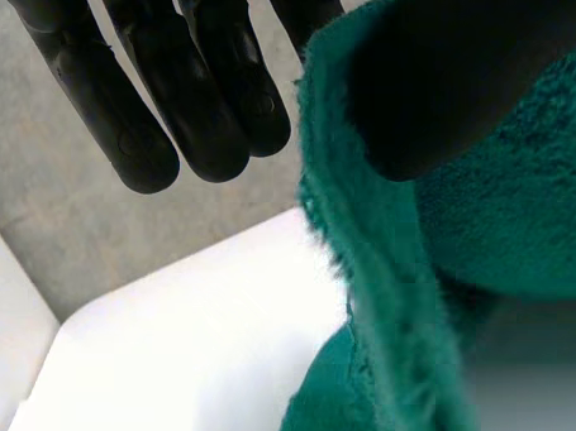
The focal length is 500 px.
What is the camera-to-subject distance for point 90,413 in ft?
1.452

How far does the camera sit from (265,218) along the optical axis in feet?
2.153

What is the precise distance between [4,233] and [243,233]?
292mm

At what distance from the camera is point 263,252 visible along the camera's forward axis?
577 millimetres

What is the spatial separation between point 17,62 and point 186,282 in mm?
315

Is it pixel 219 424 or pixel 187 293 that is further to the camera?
pixel 187 293

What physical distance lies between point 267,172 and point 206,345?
0.251m

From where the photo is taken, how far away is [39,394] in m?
0.500

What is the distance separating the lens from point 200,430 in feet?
1.232

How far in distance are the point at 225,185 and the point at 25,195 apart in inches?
9.49

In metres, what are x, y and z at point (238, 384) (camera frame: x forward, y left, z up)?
(0.401, 0.039, -0.134)

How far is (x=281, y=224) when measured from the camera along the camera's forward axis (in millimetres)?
625

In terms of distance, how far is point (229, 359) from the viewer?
433 millimetres

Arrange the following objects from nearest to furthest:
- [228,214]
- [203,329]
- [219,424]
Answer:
[219,424] < [203,329] < [228,214]

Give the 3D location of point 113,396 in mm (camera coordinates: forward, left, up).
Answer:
(453, 158, -164)

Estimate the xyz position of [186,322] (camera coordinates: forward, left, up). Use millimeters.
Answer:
(513, 104, -110)

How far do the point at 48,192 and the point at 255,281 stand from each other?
0.279 metres

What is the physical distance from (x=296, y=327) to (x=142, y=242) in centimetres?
28.8

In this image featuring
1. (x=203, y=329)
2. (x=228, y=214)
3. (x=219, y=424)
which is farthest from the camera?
(x=228, y=214)

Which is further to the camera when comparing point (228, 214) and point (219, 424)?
point (228, 214)

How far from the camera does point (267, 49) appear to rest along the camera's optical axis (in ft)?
1.925

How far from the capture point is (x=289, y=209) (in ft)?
2.159
